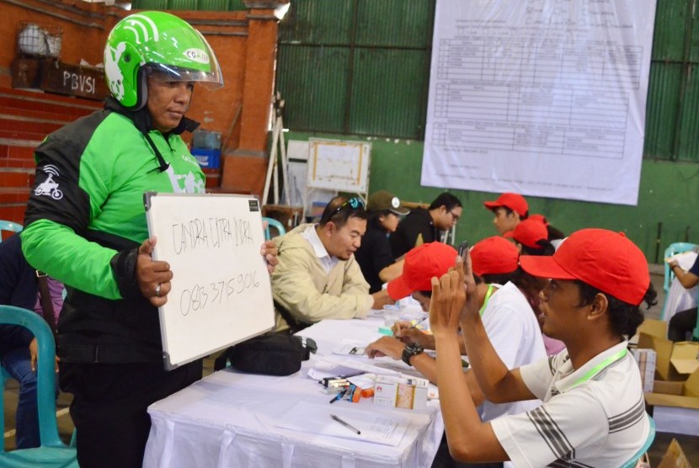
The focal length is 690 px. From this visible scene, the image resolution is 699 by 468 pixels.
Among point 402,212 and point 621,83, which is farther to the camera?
point 621,83

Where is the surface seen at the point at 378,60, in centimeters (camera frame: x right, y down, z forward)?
(38, -228, 903)

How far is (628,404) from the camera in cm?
145

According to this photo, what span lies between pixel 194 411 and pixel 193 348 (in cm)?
19

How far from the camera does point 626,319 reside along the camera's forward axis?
1521 mm

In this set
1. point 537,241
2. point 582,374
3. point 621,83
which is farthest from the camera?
point 621,83

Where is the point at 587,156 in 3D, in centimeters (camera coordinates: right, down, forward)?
(289, -94, 839)

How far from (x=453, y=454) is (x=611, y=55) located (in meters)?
7.83

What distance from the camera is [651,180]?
8.34m

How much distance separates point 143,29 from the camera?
66.5 inches

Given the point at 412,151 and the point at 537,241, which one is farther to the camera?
the point at 412,151

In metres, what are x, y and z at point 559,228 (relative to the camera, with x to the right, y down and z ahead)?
(2.60, -0.07, 8.55)

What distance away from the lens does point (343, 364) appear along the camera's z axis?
2305 millimetres

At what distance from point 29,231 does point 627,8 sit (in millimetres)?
8239

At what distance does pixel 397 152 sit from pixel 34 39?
4478mm

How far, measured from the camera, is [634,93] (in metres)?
8.25

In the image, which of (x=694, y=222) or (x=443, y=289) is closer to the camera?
(x=443, y=289)

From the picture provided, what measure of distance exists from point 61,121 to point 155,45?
20.8 feet

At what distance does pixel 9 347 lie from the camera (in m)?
2.79

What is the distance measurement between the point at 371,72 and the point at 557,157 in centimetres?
262

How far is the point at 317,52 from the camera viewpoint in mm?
9234

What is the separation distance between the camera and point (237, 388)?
2021mm

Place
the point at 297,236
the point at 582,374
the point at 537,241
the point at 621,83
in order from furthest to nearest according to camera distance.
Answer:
the point at 621,83 → the point at 537,241 → the point at 297,236 → the point at 582,374
